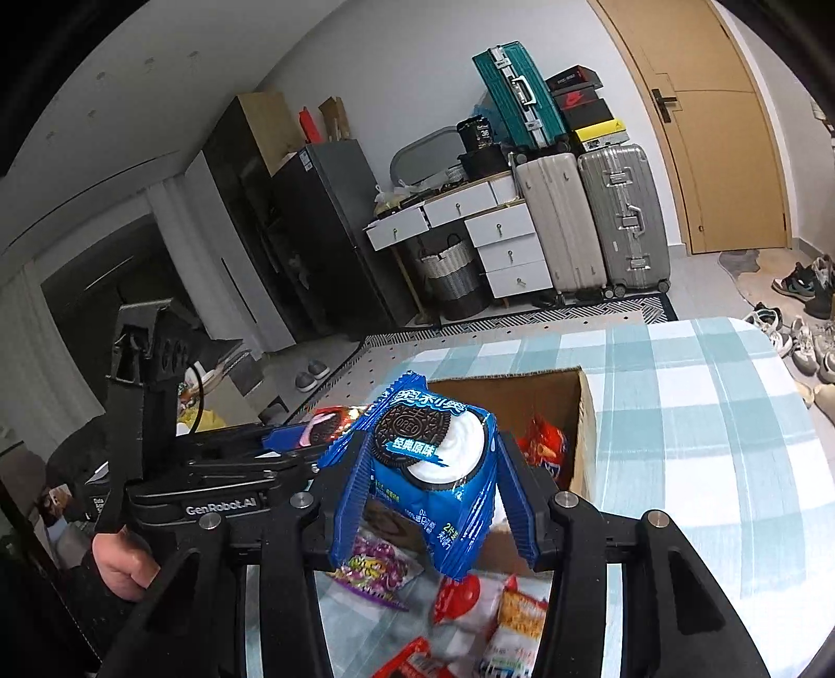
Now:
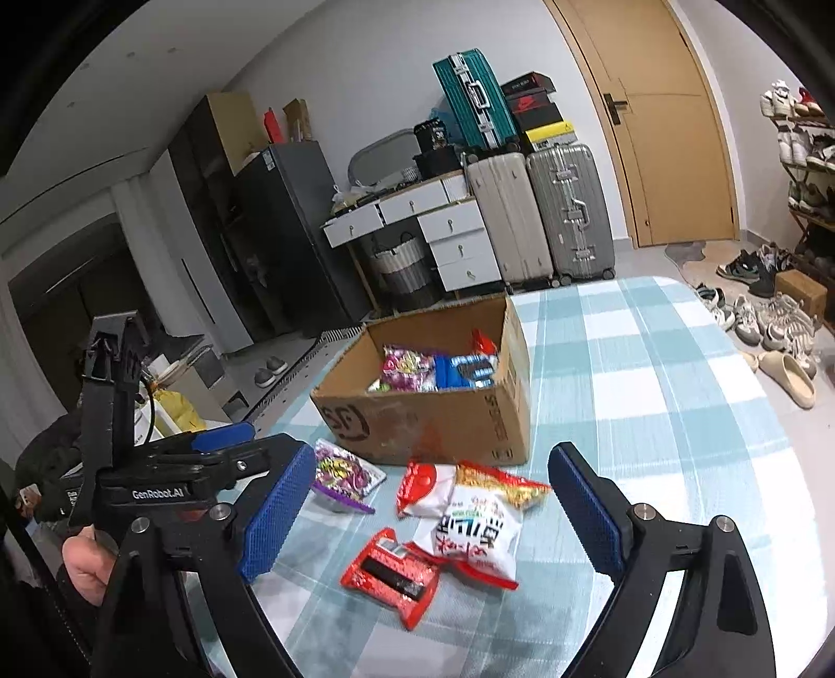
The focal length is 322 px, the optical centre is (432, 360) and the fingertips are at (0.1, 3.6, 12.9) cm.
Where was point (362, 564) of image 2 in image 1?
[392, 677]
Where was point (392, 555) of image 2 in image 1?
[424, 675]
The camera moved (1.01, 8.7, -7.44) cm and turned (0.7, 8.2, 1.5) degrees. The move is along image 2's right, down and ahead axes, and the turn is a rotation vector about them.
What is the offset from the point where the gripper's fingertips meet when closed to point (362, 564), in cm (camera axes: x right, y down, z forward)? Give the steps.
Same point in image 1: (392, 677)
Lens distortion: too large to triangulate
Estimated depth ~ 22.5 cm
Right of the camera ~ -5.8 cm
Down from the camera ~ 17.1 cm
From the fingertips = (right, down, depth) - fingertips = (-5.8, 17.1, 22.5) - (0.1, 3.6, 12.9) = (-5.9, 13.5, 9.6) cm
Between the fingers? no
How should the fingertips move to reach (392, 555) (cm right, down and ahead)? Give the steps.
Same point in image 1: (424, 675)
Lens distortion: too large to triangulate
Estimated depth ~ 22.6 cm
Right of the camera ~ -3.3 cm
Down from the camera ~ 15.9 cm
From the fingertips = (right, down, depth) - fingertips = (-3.3, 15.9, 22.6) - (0.1, 3.6, 12.9) = (-3.4, 12.3, 9.7) cm
Between the fingers? no
